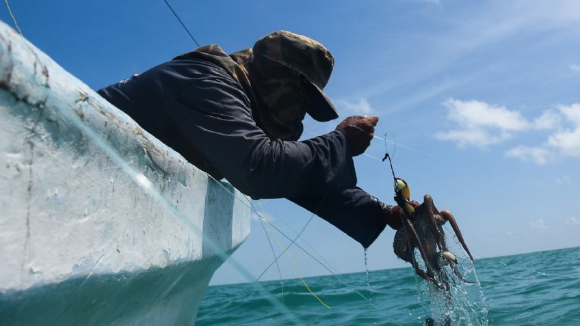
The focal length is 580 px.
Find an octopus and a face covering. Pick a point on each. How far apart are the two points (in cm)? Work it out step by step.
Octopus: pixel (427, 239), depth ≈ 193.1 cm
Face covering: pixel (278, 99), depth ≈ 176.9 cm
Gap in the image plane ≈ 66.4 cm
Depth gap = 193.1 - 176.9 = 16.2 cm
Straight-line distance = √(gap in the image plane² + depth gap²) = √(66.4² + 16.2²) = 68.3 cm
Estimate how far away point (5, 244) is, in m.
0.846
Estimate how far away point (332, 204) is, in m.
1.906
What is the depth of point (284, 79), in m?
1.759
